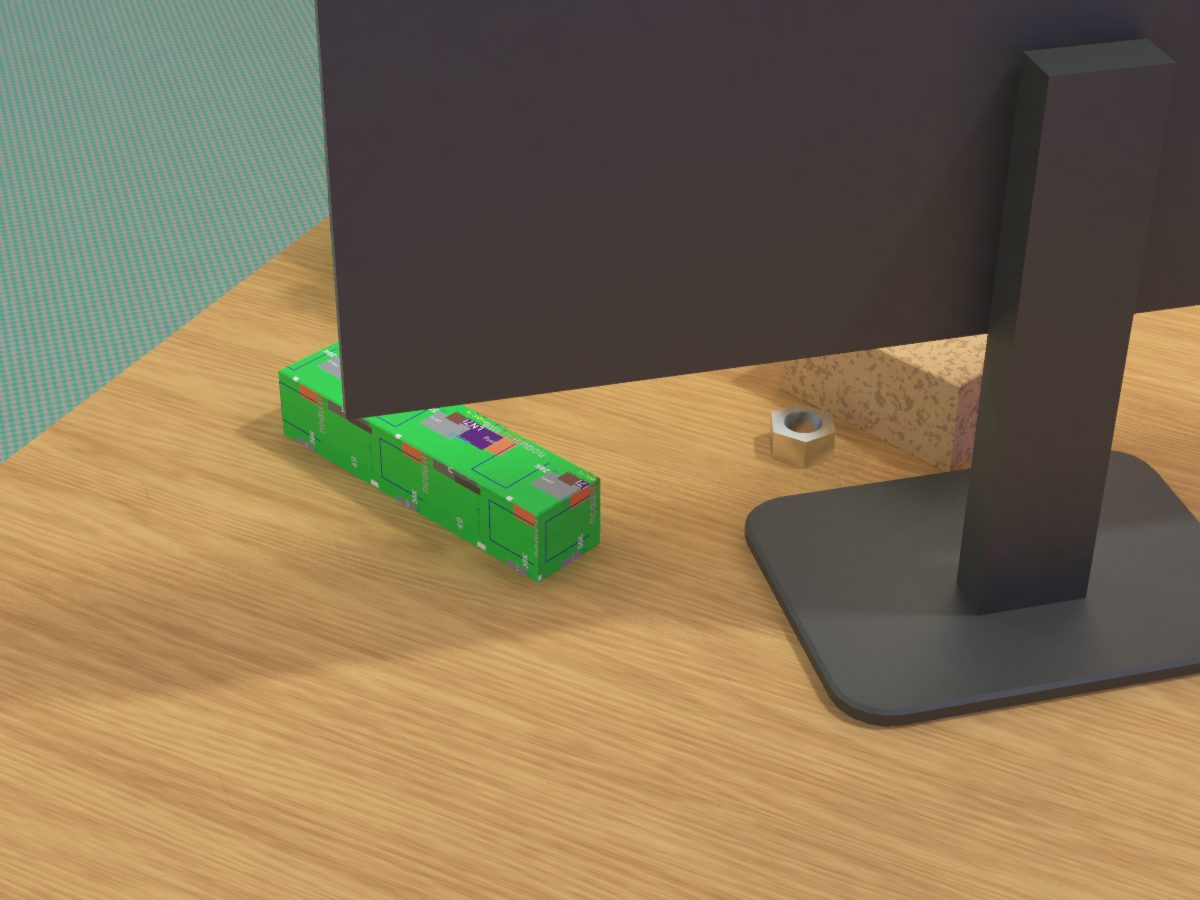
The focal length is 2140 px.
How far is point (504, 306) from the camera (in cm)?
86.8
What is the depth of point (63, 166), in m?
3.304
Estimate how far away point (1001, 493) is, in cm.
95.7
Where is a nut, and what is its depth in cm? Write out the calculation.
Position in the image: (802, 435)
Endpoints: (770, 436), (834, 436)
Size in the image = 834 - 770 = 64 px
True size ~ 3.3 cm
Distance from the camera = focal length * true size / size in the image = 2140 * 3.3 / 64 = 110.3 cm
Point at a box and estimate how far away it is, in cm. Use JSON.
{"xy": [451, 470], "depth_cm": 104.0}
